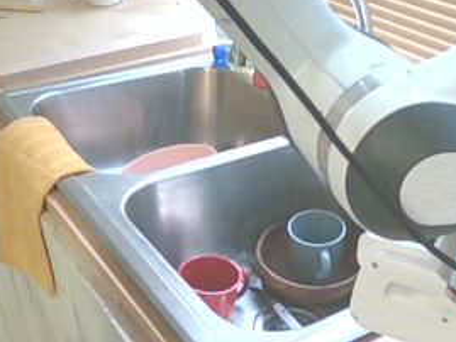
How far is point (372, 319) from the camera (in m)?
0.54
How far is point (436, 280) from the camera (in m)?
0.49
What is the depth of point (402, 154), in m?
0.36
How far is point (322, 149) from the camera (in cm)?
40.2
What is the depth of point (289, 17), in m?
0.42
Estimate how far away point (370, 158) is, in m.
0.36
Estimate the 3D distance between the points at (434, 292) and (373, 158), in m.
0.17
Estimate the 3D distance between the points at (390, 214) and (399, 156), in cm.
3.4
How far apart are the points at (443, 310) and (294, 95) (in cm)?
19.2
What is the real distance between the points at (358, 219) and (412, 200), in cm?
3.4
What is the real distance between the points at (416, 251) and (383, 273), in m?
0.03
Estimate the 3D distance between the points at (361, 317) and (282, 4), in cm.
24.9
